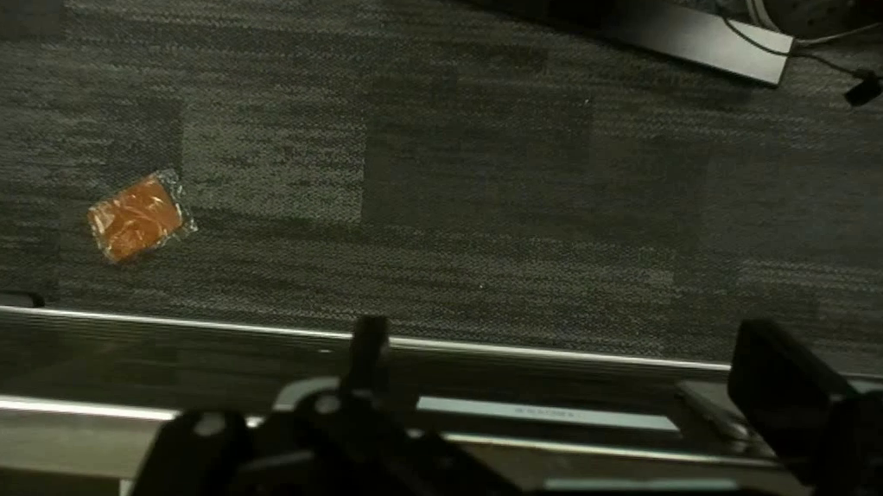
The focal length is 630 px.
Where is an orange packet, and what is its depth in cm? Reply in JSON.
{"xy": [139, 217], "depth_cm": 102.7}
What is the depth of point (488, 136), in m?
0.994
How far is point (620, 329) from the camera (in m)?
1.013
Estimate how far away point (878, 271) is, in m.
1.000
